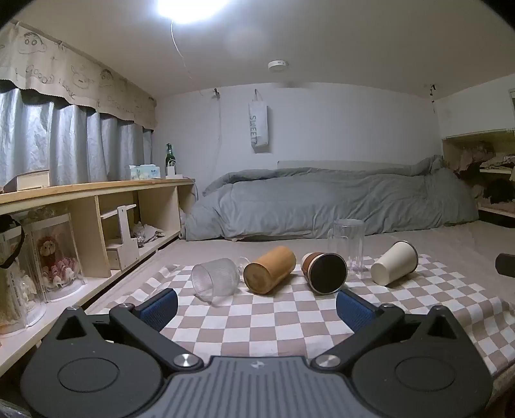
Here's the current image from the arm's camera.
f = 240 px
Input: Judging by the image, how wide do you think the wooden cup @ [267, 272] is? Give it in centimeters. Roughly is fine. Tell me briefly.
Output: Probably around 7 centimeters.
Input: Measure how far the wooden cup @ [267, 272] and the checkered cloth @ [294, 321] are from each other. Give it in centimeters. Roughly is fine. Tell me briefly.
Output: Straight line: 12 centimeters.
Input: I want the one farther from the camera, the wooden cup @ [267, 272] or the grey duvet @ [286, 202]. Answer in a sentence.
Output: The grey duvet lies farther out.
